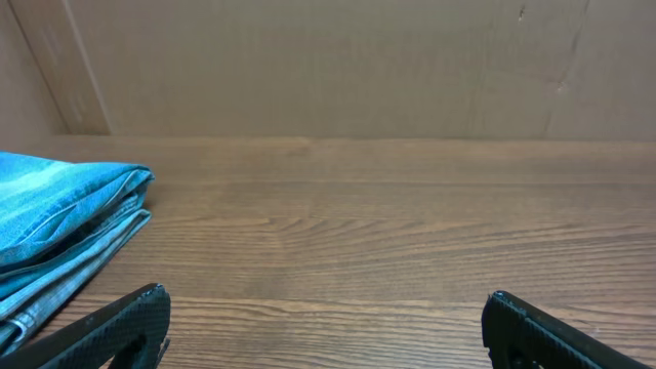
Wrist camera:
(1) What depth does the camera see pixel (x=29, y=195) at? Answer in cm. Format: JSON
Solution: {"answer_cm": 30.9}
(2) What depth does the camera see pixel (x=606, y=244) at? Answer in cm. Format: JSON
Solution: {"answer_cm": 36.3}
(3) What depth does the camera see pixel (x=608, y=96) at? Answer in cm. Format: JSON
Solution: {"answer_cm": 57.7}
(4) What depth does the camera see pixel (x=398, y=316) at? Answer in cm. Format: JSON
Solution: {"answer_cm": 28.7}
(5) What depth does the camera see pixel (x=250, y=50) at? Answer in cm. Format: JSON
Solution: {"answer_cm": 55.2}
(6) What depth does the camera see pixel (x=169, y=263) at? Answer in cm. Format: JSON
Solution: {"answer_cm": 34.0}
